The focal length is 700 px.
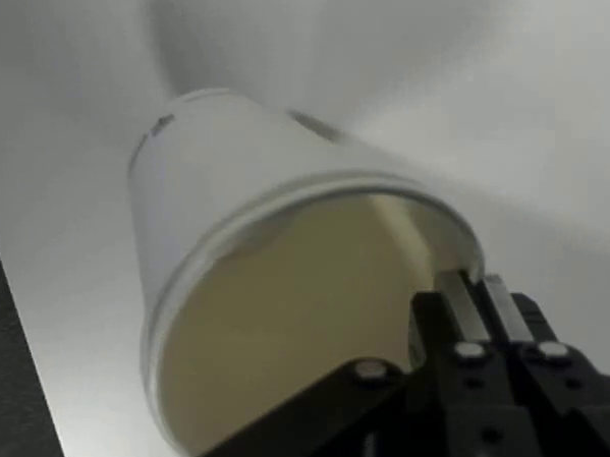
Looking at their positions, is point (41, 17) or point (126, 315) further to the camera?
point (126, 315)

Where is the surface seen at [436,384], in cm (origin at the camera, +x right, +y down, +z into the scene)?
(2.2, 2.6, 11.6)

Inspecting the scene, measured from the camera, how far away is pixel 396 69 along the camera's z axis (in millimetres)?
203

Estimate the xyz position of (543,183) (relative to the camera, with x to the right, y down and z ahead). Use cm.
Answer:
(6.8, -1.3, 19.5)

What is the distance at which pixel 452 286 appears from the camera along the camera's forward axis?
158mm

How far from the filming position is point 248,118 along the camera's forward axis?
19.2 cm

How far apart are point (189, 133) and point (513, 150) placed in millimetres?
90

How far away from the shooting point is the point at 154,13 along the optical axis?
233 mm

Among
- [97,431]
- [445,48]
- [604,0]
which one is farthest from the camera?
[97,431]

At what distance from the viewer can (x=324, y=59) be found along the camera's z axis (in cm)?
21.2

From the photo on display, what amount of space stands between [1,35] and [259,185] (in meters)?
0.173

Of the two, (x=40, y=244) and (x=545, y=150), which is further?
(x=40, y=244)

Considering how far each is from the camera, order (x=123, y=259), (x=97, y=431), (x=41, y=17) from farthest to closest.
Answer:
(x=97, y=431)
(x=123, y=259)
(x=41, y=17)

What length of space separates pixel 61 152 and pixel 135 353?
0.294 ft

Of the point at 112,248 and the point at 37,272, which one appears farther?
the point at 37,272

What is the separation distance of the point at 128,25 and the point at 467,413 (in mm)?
189

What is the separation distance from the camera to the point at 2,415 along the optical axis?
5.578 feet

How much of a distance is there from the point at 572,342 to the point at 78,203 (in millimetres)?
191

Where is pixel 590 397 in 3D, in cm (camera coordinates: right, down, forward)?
(4.7, 2.8, 11.2)

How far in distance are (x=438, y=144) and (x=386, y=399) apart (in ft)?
0.360

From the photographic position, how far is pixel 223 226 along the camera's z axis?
0.461 feet

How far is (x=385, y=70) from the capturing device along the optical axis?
0.204 m

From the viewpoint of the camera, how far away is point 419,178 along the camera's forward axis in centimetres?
21.2
